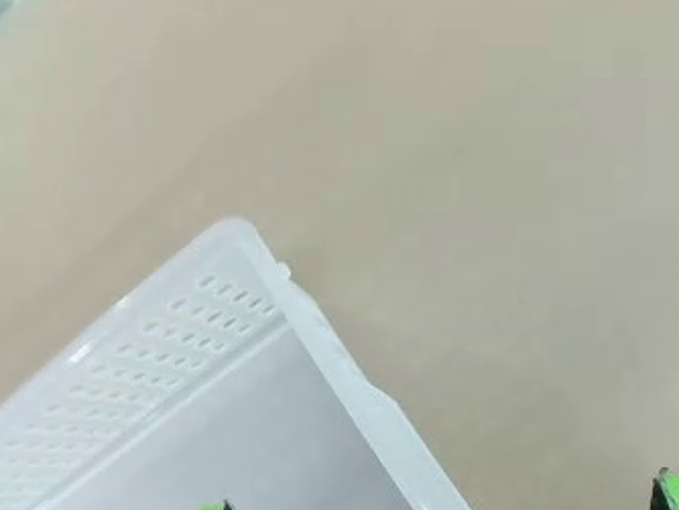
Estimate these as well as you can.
1. Measure the surface at 196,49 to the surface at 431,297, straight line. [mm] Leave out the unit.
144
2. How much distance separates the camera from the surface at 196,49 (mm)? Leave out the unit.
302
3. Is it the surface at 86,435 or the surface at 307,15 that's closer to the camera?
surface at 86,435
4. I want to know how far the surface at 431,297 is from the camera. [mm] Leave out the unit.
268
5. Camera-to-surface at 423,322 range (mm)? Leave out the unit.
267
6. the depth at the surface at 96,137 (mm)? Leave out the unit.
301
7. What distance is the surface at 112,279 from the camera at (mm)? Leave out the unit.
288
